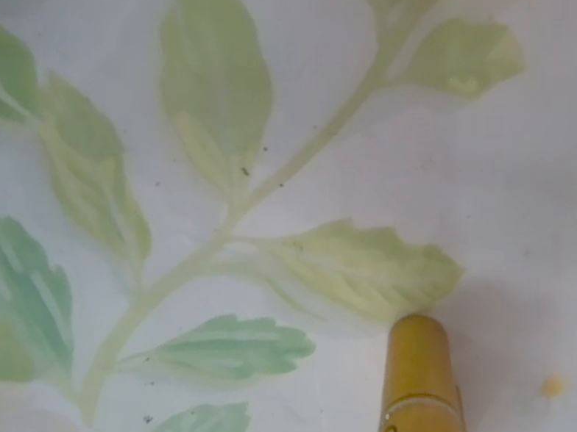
What's the depth to point <18, 275>, in cm? A rough figure will do.
16 centimetres

Between point <71, 85> and point <464, 62>, what's closest to the camera?
point <464, 62>

how far is point <449, 231> from point <235, 391> in real life
(Unit: cm) A rough figure will do.
8 centimetres

Tell me how far it is between point <464, 62> and point <250, 187>. (Unit: cm) A rough figure will do.
6 centimetres

Which has the larger distance to the camera, point <235, 391> or point <250, 187>?
point <235, 391>

Depth to point <449, 231>, please. (Unit: cm) A rough figure will do.
13 centimetres

Give an estimate of the distance between point <188, 253> and point <71, 85>. (Unit: cm) A rough figure will do.
5 centimetres

Depth of point <188, 253> from the viewer, in cm? A rough figure will do.
15 centimetres

